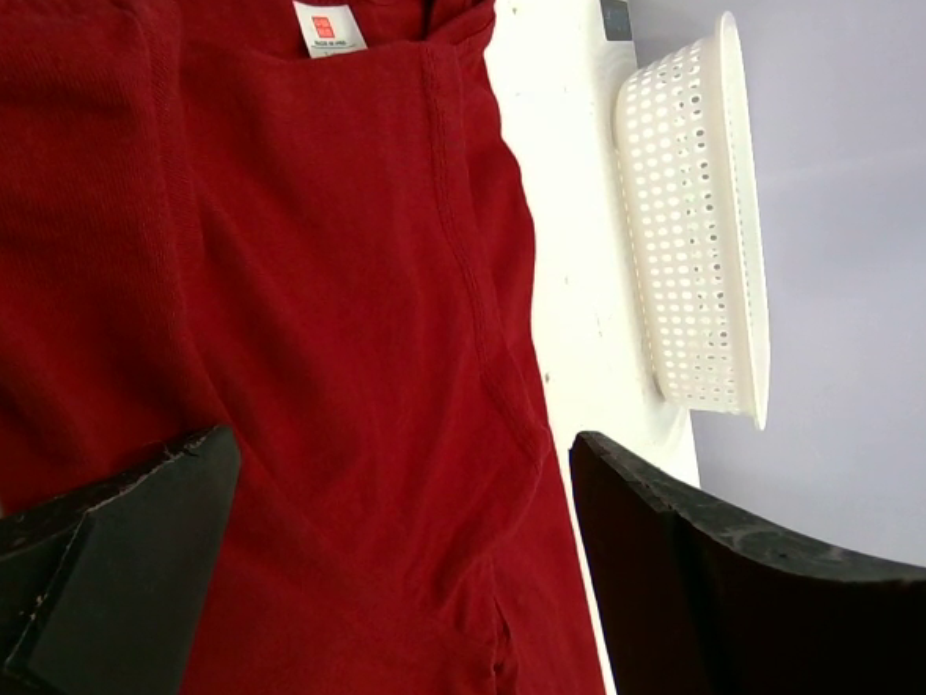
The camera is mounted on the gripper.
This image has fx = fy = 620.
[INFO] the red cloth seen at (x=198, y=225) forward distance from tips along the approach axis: 32mm
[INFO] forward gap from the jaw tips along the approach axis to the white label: 127mm
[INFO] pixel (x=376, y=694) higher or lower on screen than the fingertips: lower
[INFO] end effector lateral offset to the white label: 25mm left
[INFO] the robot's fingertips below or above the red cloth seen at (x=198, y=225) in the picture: below
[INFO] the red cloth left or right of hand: left
